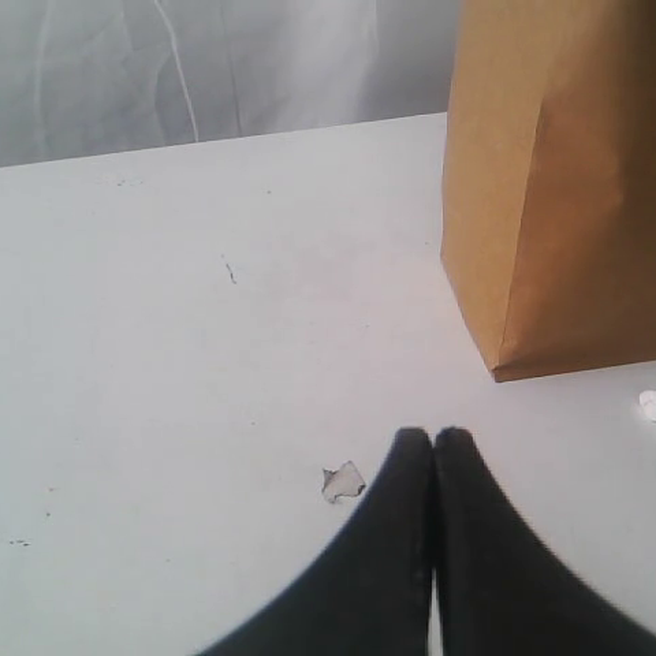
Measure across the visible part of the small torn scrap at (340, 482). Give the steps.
True span ≈ 2.0 cm
Opposite edges: (321, 490), (361, 475)
Span in pixels = √((361 − 321)² + (490 − 475)²) = 43 px
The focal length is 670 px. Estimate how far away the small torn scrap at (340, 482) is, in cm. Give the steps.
Depth = focal length × true span / span in pixels = 670 × 2.0 / 43 = 31.2 cm
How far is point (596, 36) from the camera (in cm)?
27.4
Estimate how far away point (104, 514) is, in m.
0.314
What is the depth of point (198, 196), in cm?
58.7
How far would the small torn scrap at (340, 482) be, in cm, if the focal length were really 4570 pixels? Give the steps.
Depth = focal length × true span / span in pixels = 4570 × 2.0 / 43 = 212.6 cm
